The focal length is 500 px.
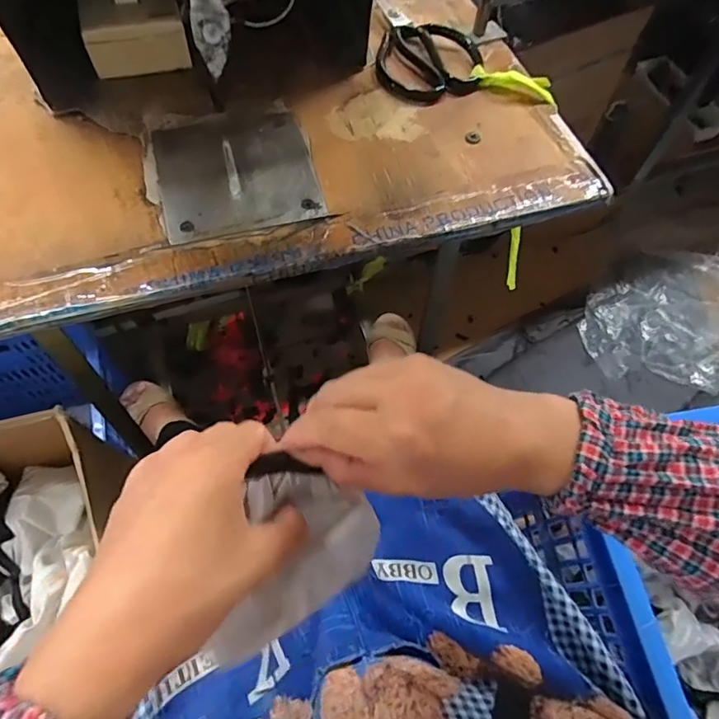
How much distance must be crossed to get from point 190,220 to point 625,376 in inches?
43.64

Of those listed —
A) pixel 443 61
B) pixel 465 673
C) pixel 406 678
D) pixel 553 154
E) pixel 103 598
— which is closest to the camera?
pixel 103 598

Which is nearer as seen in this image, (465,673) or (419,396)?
(419,396)

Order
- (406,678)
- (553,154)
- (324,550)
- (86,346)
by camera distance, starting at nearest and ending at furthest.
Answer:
(324,550), (406,678), (553,154), (86,346)

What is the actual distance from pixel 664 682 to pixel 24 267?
0.694 meters

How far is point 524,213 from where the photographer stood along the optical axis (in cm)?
42.3

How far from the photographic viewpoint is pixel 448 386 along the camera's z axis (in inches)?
9.64

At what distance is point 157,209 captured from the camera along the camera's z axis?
1.306 feet

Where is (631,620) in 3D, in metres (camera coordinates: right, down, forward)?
(0.295, 0.283, 0.542)

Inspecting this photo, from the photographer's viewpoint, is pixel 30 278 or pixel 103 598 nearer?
pixel 103 598

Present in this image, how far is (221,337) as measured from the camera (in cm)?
113.4

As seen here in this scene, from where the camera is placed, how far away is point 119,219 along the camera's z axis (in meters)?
0.390

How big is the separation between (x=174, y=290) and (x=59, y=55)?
0.302 meters

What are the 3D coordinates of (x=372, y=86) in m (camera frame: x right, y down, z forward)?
(0.012, -0.265, 0.484)

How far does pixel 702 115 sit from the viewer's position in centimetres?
134.1

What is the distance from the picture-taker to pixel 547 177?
0.441 metres

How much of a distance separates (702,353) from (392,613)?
117.3 centimetres

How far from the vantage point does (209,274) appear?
37.3 cm

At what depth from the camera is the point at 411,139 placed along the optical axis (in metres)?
0.455

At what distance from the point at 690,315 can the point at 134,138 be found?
52.51 inches

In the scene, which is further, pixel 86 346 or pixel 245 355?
pixel 245 355

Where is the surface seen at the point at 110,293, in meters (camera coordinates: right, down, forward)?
(-0.179, -0.047, 0.358)

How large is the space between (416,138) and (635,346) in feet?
3.313
